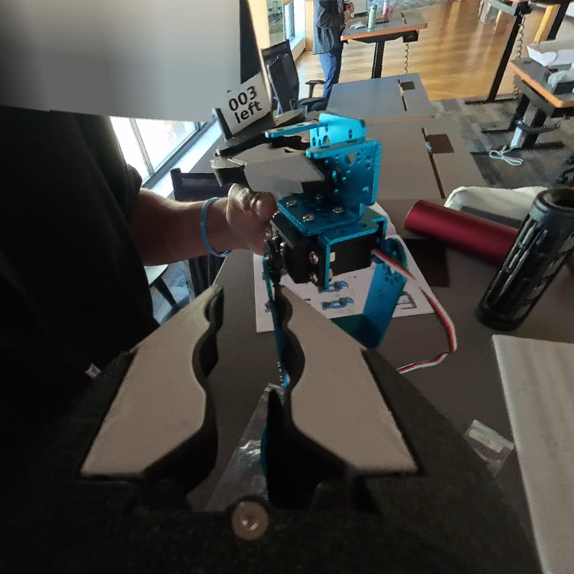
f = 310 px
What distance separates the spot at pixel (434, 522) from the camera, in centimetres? approximately 5.4 cm
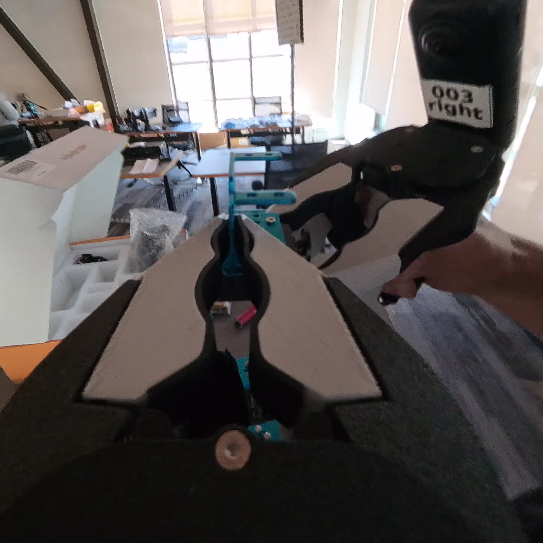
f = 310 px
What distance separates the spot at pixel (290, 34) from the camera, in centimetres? approximately 220.8 cm
